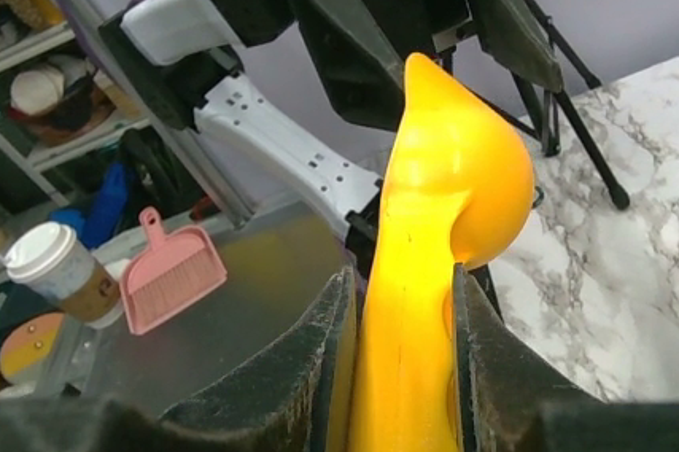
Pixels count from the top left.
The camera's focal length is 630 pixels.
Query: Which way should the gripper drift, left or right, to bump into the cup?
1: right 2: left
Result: 2
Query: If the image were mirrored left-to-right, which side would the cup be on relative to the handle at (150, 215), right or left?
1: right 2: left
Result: 1
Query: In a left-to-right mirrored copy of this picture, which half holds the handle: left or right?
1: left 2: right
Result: 2
